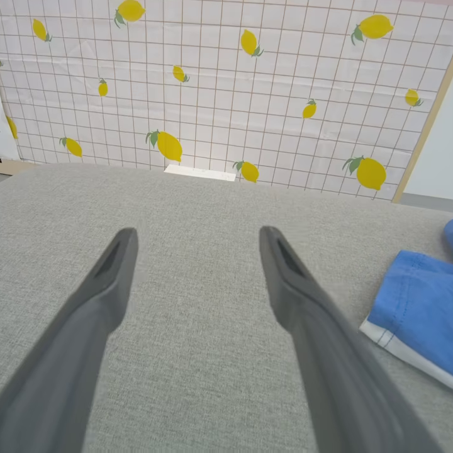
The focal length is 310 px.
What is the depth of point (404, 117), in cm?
76.6
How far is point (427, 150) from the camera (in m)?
0.936
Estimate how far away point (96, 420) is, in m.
0.174
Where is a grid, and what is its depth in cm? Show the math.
Location: (229, 112)
Edges: (3, 100), (433, 100)
Span in the image = 433 - 3 = 430 px
Actual span ≈ 126.0 cm
Depth = focal length × actual span / span in the image = 310 × 126.0 / 430 = 90.8 cm
